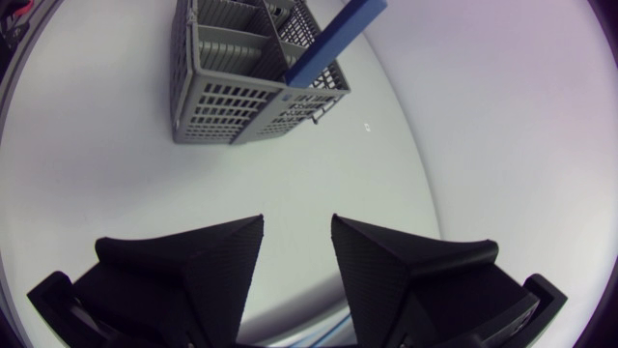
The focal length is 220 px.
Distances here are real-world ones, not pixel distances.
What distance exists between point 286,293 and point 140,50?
1.138 feet

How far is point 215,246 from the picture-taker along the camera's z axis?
65 mm

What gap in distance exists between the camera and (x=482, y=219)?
451 mm

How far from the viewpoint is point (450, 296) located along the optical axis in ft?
0.124

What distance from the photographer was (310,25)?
24.1 cm

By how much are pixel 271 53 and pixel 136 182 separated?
0.182 metres

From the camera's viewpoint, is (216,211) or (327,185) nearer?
(216,211)

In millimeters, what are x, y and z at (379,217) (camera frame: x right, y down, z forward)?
(143, 99, 368)

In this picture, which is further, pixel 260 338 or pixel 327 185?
pixel 327 185

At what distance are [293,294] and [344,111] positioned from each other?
323 mm

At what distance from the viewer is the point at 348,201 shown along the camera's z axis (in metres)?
0.329

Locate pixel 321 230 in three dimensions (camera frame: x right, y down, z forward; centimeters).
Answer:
(2.8, 8.9, 28.0)

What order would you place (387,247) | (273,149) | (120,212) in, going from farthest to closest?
(273,149) > (120,212) > (387,247)

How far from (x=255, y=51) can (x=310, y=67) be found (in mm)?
100

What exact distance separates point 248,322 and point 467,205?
0.621m

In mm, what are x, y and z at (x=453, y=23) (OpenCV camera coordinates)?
(469, -427, 447)

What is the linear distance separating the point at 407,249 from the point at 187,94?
15.6 cm

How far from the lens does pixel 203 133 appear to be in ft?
0.649

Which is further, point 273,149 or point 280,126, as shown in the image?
point 273,149

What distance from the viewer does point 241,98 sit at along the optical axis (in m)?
0.158

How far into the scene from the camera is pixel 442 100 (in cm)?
53.0

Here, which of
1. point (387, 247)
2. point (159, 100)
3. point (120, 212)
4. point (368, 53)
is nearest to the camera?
point (387, 247)

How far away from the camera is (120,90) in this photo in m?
0.172
